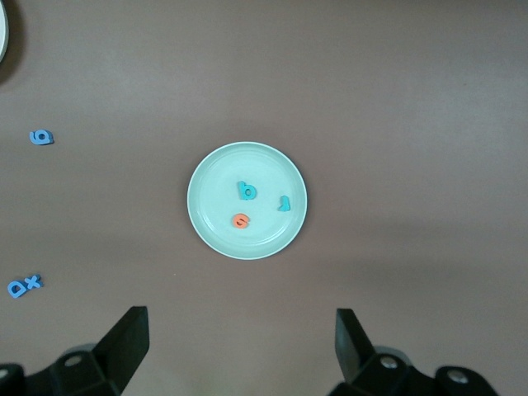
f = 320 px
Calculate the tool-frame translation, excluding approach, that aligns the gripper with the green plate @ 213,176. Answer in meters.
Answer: Left 0.074 meters and up 0.053 meters.
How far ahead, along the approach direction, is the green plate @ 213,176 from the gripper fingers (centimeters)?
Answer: 38.4 centimeters.
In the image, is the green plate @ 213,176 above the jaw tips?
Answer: Yes.
